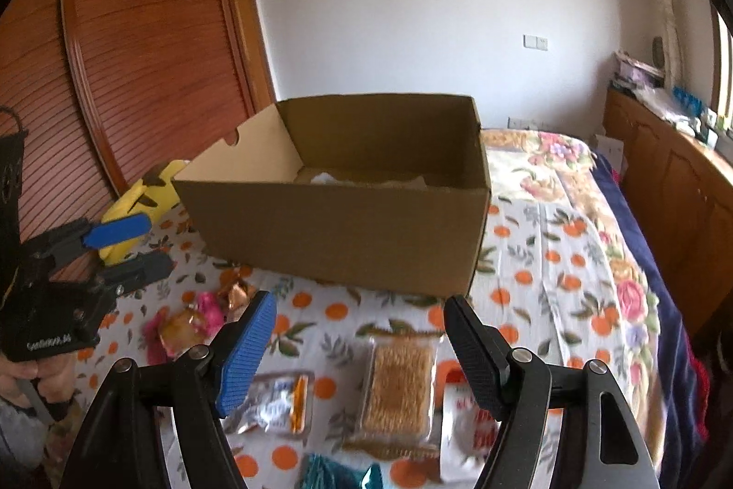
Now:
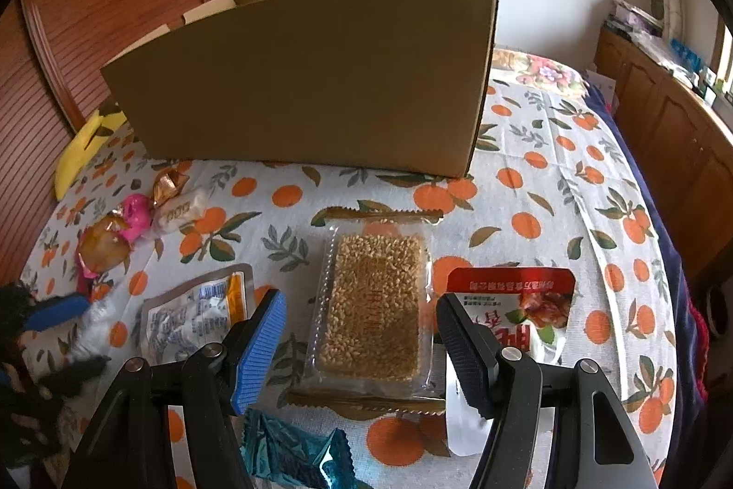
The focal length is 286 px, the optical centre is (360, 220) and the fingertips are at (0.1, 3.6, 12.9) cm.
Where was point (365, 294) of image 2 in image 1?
[393, 385]
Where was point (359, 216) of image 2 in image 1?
[390, 335]
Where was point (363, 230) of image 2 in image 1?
[392, 344]
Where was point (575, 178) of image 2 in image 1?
[555, 289]
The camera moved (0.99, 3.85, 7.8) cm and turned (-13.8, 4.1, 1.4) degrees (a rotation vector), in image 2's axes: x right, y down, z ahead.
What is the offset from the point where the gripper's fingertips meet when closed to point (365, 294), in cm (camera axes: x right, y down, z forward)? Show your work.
In image 1: (393, 385)
Lens distortion: too large to triangulate
Estimated depth: about 11.5 cm
Right of the camera = (x - centre x) * depth / focal length = (365 - 360) * 11.5 / 286 = 0.2 cm
Down from the camera = (y - centre y) * depth / focal length = (294 - 220) * 11.5 / 286 = 3.0 cm
Offset = (right, down, depth) - fingertips = (0.2, 3.0, 11.5) - (0.1, 3.6, 12.9) = (0.1, -0.6, -1.4) cm
Between the fingers? yes
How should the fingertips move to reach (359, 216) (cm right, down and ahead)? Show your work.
In image 1: (390, 335)
Lens distortion: too large to triangulate
Estimated depth: about 14.6 cm
Right of the camera = (x - centre x) * depth / focal length = (359 - 360) * 14.6 / 286 = -0.1 cm
Down from the camera = (y - centre y) * depth / focal length = (216 - 220) * 14.6 / 286 = -0.2 cm
Offset = (right, down, depth) - fingertips = (-0.1, -0.2, 14.6) - (0.1, 3.6, 12.9) = (-0.2, -3.8, 1.7) cm
Between the fingers? no
